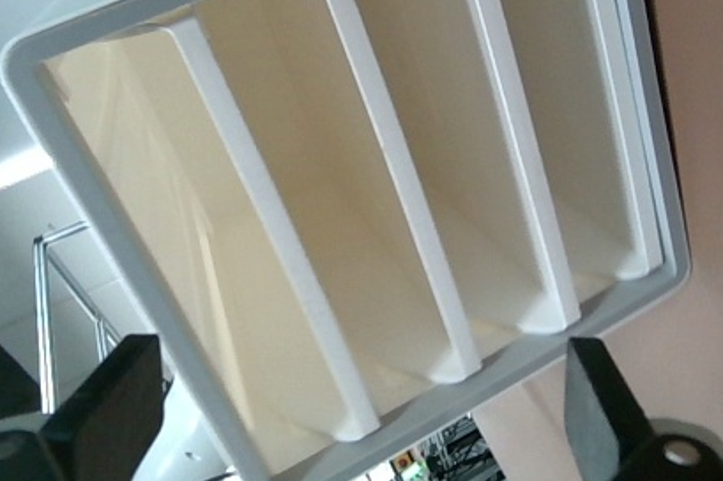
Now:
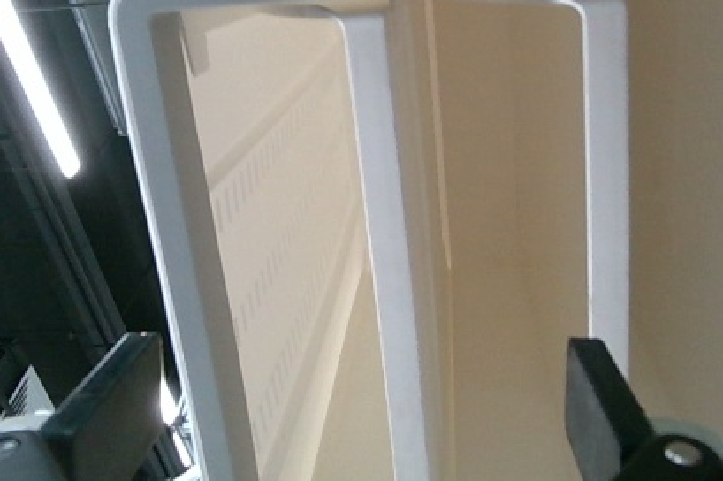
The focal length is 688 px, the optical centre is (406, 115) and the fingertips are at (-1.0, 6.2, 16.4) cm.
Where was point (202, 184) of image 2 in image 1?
[111, 188]
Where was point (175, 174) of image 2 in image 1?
[96, 184]
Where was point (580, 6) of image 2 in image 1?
out of view
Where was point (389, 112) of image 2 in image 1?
[225, 85]
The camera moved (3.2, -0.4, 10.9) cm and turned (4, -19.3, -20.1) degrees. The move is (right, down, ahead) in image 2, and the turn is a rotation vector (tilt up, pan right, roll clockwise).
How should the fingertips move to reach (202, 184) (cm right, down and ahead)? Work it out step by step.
In image 1: (111, 188)
Lens distortion: small
Without the rotation = (111, 188) rotated by (-4, 19.3, 20.1) degrees = (340, 169)
Disparity in x = 340 - 202 = 138 px
Pixels from centre = 340 - 406 = -66 px
Depth = (focal length · move right - pixels from centre · move ahead) / disparity = (688 · 3.2 - (-66) · 10.9) / 138 = (2201.6 - (-719.4)) / 138 = 2921 / 138 = 21.2 cm
Right of the camera = (x - centre x) · depth / focal length = (202 - 406) · 21.2 / 688 = -6.3 cm
Down from the camera = (y - centre y) · depth / focal length = (184 - 115) · 21.2 / 688 = 2.1 cm
Offset = (right, down, depth) - fingertips = (-6.3, 2.1, 21.2) - (-1.0, 6.2, 16.4) = (-5.3, -4.1, 4.8) cm
Is that point where the fingertips would close? no
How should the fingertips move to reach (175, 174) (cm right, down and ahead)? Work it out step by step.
In image 1: (96, 184)
Lens distortion: small
Without the rotation = (96, 184) rotated by (-4, 19.3, 20.1) degrees = (329, 161)
Disparity in x = 329 - 175 = 154 px
Pixels from centre = 329 - 406 = -77 px
Depth = (focal length · move right - pixels from centre · move ahead) / disparity = (688 · 3.2 - (-77) · 10.9) / 154 = (2201.6 - (-839.3)) / 154 = 3040.9 / 154 = 19.7 cm
Right of the camera = (x - centre x) · depth / focal length = (175 - 406) · 19.7 / 688 = -6.6 cm
Down from the camera = (y - centre y) · depth / focal length = (174 - 115) · 19.7 / 688 = 1.7 cm
Offset = (right, down, depth) - fingertips = (-6.6, 1.7, 19.7) - (-1.0, 6.2, 16.4) = (-5.6, -4.5, 3.3) cm
Is that point where the fingertips would close? no
